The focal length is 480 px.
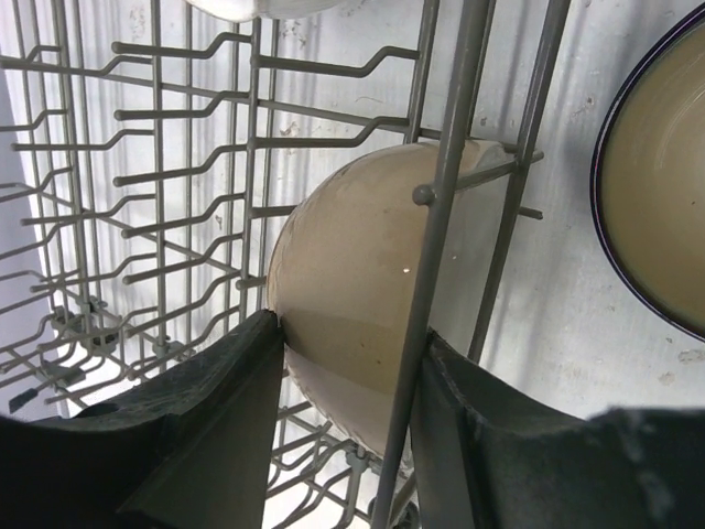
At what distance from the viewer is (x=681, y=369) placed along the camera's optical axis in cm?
23.0

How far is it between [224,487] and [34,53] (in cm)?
44.8

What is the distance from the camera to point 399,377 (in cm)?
12.0

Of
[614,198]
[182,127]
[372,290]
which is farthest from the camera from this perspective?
[182,127]

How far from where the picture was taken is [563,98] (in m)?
0.23

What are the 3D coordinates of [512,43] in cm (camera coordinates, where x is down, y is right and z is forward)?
(-10.8, 7.8, 23.1)

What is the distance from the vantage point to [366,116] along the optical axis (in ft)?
0.92

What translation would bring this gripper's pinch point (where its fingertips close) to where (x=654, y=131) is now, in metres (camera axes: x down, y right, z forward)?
(-0.068, 0.116, 0.025)

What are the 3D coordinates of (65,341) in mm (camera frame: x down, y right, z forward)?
(74, -277, 457)

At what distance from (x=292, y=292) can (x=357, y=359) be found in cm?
3.0

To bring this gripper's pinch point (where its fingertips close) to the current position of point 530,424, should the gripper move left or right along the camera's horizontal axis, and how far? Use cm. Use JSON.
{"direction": "right", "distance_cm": 2.8}

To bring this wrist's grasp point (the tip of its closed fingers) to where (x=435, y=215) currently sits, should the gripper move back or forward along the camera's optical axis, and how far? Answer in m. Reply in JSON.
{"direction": "back", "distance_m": 0.039}

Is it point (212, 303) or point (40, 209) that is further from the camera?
point (40, 209)

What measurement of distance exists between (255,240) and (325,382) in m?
0.22

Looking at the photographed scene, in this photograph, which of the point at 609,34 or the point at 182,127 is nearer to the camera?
the point at 609,34

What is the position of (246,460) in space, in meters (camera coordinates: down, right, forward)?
(0.043, -0.023, 0.105)

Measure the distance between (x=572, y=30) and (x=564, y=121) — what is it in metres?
0.04

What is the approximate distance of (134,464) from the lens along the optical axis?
55 mm

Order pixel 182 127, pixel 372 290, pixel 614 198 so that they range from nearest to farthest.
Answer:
pixel 372 290, pixel 614 198, pixel 182 127

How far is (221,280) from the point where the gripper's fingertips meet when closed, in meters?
0.24

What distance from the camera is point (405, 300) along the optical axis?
0.12m

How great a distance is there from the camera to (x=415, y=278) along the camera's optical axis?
116mm

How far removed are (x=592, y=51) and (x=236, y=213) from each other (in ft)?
0.80

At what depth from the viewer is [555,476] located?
4.4 centimetres

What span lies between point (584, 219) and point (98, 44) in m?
0.38

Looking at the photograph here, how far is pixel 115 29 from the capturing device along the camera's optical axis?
36.2 centimetres
